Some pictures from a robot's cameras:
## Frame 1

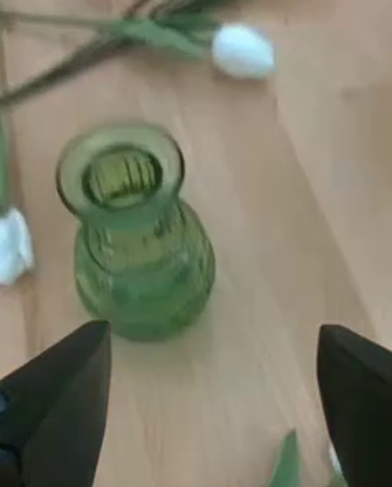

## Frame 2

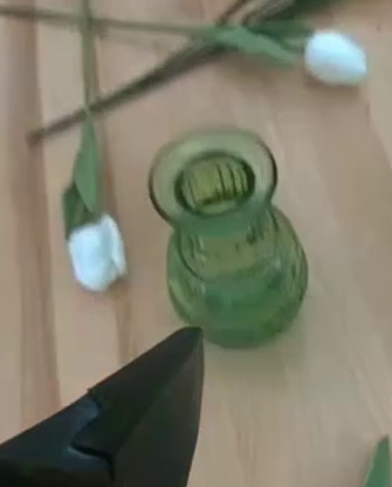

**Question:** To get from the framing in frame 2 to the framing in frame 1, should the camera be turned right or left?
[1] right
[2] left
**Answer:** 1

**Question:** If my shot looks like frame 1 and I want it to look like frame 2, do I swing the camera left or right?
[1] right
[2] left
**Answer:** 2

